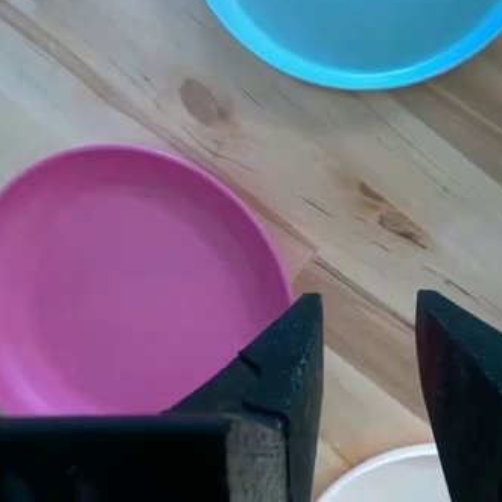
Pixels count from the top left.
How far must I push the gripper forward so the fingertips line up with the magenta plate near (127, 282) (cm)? 16.9 cm from the fingertips.
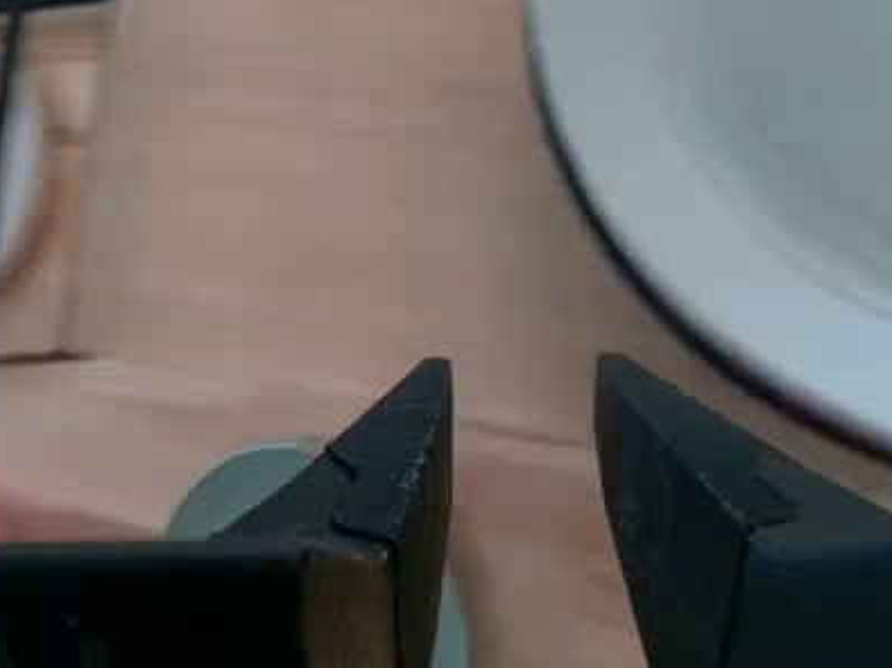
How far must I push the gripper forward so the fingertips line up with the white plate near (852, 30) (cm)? 5.6 cm from the fingertips.
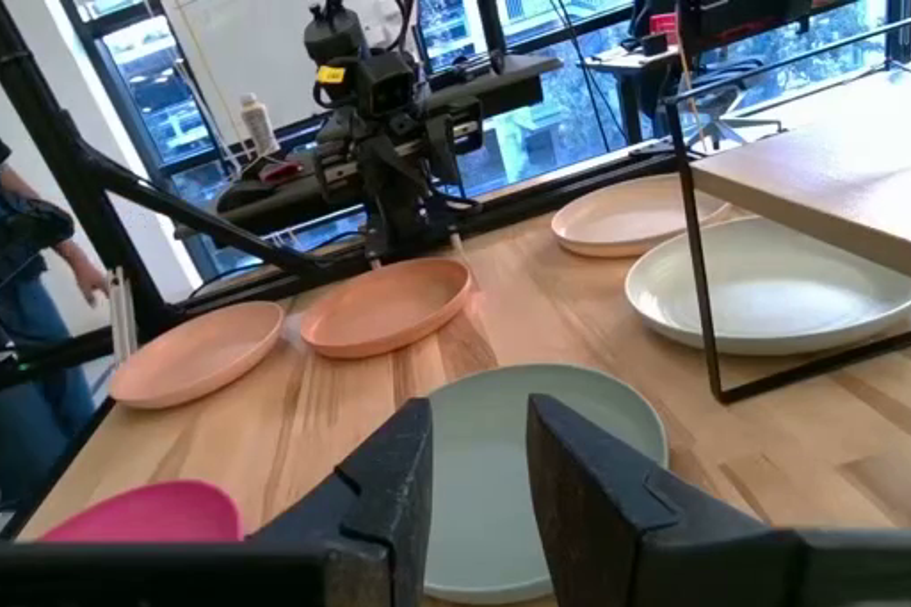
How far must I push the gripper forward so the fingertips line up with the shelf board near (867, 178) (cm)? 13.1 cm from the fingertips.
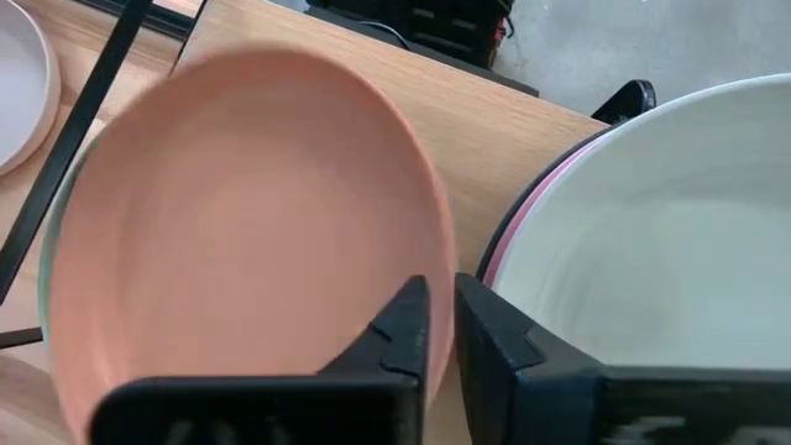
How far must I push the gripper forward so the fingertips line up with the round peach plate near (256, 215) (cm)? 6.5 cm from the fingertips.
